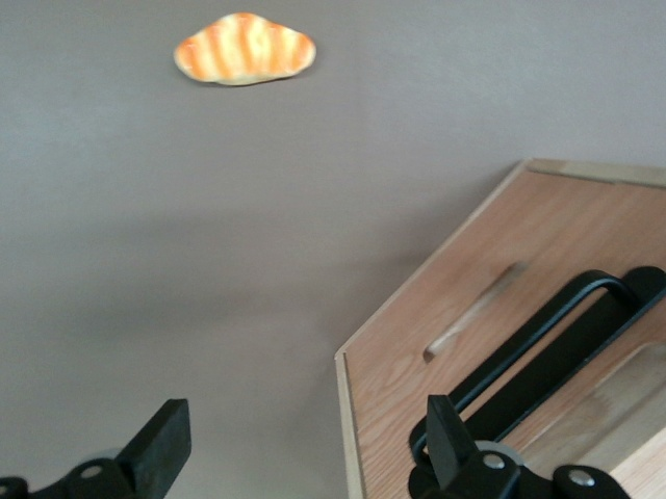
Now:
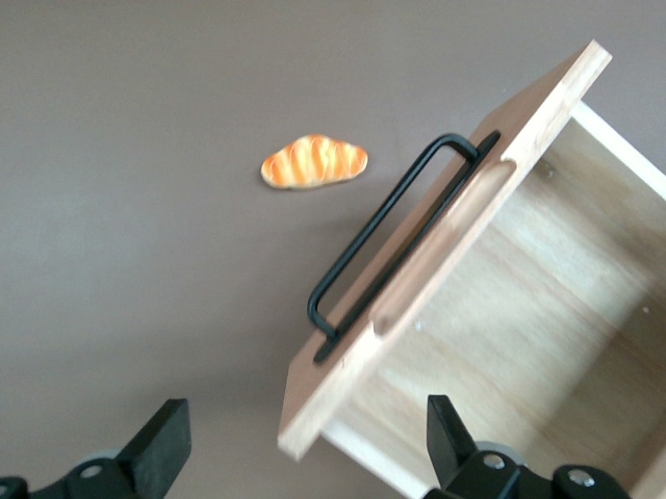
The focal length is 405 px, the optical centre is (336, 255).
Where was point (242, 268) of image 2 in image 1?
[160, 180]
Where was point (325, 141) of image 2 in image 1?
[256, 23]
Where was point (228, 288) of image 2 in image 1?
[144, 202]
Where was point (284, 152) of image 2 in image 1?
[203, 35]
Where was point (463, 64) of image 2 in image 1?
out of view
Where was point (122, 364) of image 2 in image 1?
[28, 279]
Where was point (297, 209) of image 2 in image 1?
[225, 111]
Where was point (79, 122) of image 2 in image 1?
out of view
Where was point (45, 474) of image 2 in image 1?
out of view
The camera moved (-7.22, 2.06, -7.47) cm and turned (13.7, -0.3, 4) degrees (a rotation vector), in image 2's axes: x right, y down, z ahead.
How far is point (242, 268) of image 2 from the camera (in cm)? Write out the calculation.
Same point in image 1: (160, 180)
Lens distortion: small
Corrected for the turn = (160, 180) rotated by (-13.7, 0.3, -4) degrees = (163, 290)
Disparity in x = 163 − 242 = -79 px
Pixels from centre = 163 − 336 = -173 px
Depth = (focal length × move right − pixels from centre × move ahead) / disparity = (405 × (-7.22) − (-173) × (-7.47)) / (-79) = (-2924.1 − 1292.31) / (-79) = -4216.41 / (-79) = 53.4 cm
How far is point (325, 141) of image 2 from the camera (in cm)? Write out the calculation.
Same point in image 1: (256, 23)
Lens distortion: small
Corrected for the turn = (256, 23) rotated by (-13.7, 0.3, -4) degrees = (254, 143)
Disparity in x = 254 − 325 = -71 px
Pixels from centre = 254 − 336 = -82 px
Depth = (focal length × move right − pixels from centre × move ahead) / disparity = (405 × (-7.22) − (-82) × (-7.47)) / (-71) = (-2924.1 − 612.54) / (-71) = -3536.64 / (-71) = 49.8 cm
